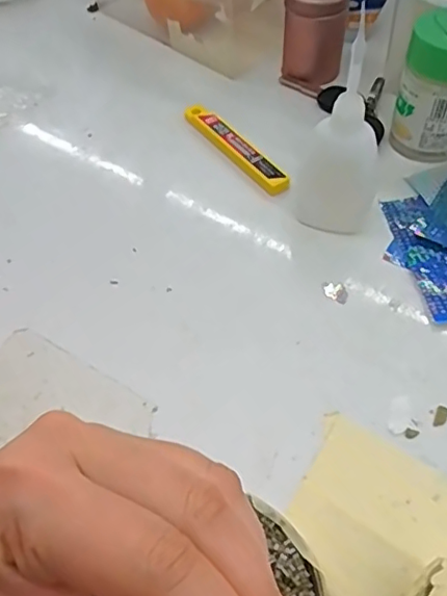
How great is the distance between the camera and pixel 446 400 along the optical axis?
0.279 m

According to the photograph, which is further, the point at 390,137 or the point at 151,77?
the point at 151,77

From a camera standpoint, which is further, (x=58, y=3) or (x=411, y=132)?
(x=58, y=3)

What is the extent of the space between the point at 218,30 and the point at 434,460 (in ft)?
1.081

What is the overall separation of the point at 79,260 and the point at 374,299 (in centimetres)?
16.6

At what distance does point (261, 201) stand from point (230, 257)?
55 mm

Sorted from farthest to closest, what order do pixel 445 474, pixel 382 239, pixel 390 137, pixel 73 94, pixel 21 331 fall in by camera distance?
pixel 73 94 > pixel 390 137 > pixel 382 239 > pixel 21 331 > pixel 445 474

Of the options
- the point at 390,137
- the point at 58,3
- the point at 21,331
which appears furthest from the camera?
the point at 58,3

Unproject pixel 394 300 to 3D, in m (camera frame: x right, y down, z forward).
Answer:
(0.091, 0.001, 0.316)

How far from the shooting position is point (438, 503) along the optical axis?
252mm

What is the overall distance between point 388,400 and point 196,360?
3.71 inches

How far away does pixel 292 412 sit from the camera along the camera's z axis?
0.916ft

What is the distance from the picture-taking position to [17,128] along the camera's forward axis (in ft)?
1.342

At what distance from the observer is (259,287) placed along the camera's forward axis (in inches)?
12.68

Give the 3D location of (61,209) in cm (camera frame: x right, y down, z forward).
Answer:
(-10.0, -5.5, 35.8)

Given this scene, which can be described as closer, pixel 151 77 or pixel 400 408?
pixel 400 408

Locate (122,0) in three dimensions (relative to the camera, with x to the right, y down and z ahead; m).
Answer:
(-0.091, -0.267, 0.511)

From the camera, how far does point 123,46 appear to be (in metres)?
0.485

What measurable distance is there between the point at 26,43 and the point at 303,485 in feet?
1.416

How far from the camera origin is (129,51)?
1.571 feet

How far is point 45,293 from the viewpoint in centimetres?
32.6

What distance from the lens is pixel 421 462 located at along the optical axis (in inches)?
10.33

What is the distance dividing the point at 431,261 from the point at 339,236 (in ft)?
0.175
